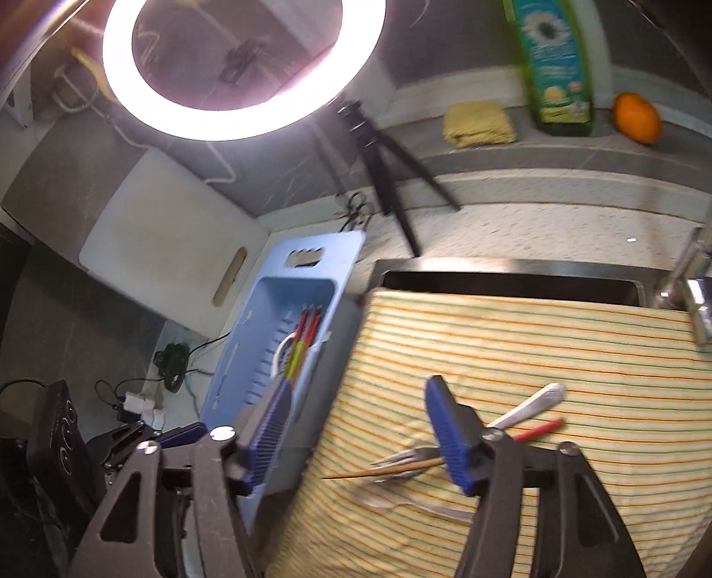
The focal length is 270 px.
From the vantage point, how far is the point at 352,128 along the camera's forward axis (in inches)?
9.75

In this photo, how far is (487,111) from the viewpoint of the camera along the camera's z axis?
25.2 centimetres

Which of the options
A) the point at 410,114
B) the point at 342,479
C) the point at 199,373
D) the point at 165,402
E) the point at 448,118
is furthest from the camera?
the point at 165,402

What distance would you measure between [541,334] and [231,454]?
0.242m

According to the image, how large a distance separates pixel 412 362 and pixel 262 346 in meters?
0.243

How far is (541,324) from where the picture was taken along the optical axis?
20.5 cm

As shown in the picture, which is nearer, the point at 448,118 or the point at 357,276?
the point at 448,118

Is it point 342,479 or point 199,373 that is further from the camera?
point 199,373

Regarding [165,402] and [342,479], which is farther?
[165,402]

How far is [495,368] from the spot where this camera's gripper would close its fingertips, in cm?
14.6

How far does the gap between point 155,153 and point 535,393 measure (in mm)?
705

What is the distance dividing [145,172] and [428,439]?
2.084 feet

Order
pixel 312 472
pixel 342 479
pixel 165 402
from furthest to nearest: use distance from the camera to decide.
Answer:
1. pixel 165 402
2. pixel 312 472
3. pixel 342 479

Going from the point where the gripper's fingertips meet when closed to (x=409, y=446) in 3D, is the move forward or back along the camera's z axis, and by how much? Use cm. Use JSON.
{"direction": "forward", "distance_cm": 9.4}

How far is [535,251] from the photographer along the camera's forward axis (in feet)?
0.888

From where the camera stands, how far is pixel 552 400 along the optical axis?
175 mm

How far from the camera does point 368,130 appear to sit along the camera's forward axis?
0.820 feet

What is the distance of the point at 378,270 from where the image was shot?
0.380 metres

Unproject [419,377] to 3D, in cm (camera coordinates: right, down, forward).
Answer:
(5.8, 6.4, 24.8)

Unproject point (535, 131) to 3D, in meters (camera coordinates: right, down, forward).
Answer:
(0.219, -0.220, 0.234)

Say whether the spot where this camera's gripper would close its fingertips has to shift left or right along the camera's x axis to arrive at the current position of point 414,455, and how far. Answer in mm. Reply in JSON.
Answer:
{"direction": "right", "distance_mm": 49}

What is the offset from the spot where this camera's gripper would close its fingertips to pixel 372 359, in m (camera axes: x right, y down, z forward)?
(0.014, 0.015, 0.152)

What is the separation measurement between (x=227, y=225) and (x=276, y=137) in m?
0.252

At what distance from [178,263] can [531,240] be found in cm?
59.2

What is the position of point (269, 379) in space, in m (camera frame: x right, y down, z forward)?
(-0.135, 0.107, 0.395)

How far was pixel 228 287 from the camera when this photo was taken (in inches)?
21.56

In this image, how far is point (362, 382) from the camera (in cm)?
27.5
